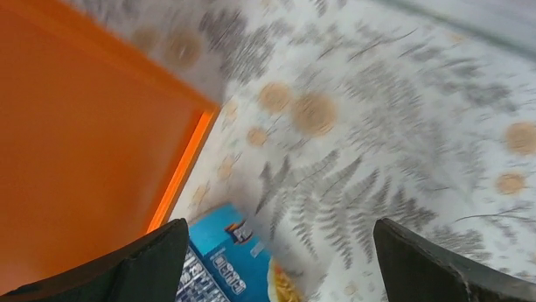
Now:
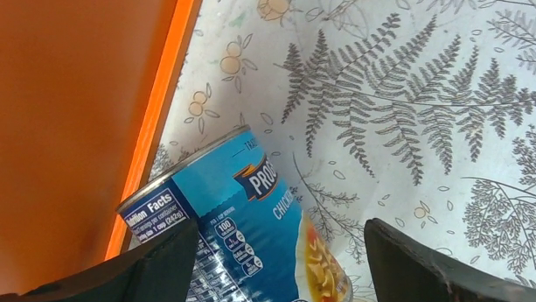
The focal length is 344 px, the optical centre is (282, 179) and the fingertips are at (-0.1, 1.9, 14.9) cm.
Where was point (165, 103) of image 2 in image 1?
[176, 194]
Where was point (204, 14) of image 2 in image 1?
[211, 139]
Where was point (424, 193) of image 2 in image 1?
[352, 276]
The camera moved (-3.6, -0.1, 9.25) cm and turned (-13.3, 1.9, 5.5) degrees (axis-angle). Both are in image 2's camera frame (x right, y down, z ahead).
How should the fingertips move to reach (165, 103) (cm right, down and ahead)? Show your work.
Match in image 1: (176, 194)
Lens distortion: small, but there's too little parallax to triangulate reliably
Estimated depth: about 22.2 cm
Right of the camera = (x - centre x) * depth / focal length = (165 - 282) * 22.2 / 344 = -7.6 cm
Down from the camera = (y - centre y) * depth / focal length = (103 - 179) * 22.2 / 344 = -4.9 cm
Offset = (right, down, depth) - fingertips = (-7.6, -4.9, 22.2) - (-0.1, 1.9, 14.9) = (-7.5, -6.8, 7.3) cm
Is that point where the fingertips would close? no
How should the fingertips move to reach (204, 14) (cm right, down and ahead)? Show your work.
Match in image 1: (211, 139)
Lens distortion: small
Without the rotation = (211, 139) rotated by (13.3, -1.9, -5.5) degrees = (187, 62)
Disparity in y = 62 - 14 = 48 px
Pixels from centre = 62 - 179 = -117 px
Depth = (focal length * move down - pixels from centre * move ahead) / disparity = (344 * (-0.1) - (-117) * 9.25) / 48 = (-34.4 - (-1082.25)) / 48 = 1047.85 / 48 = 21.8 cm
Right of the camera: about -5.1 cm
Down from the camera: about -10.6 cm
Offset = (right, down, depth) - fingertips = (-5.1, -10.6, 21.8) - (-0.1, 1.9, 14.9) = (-5.0, -12.5, 6.9) cm
Is that point where the fingertips would close? no
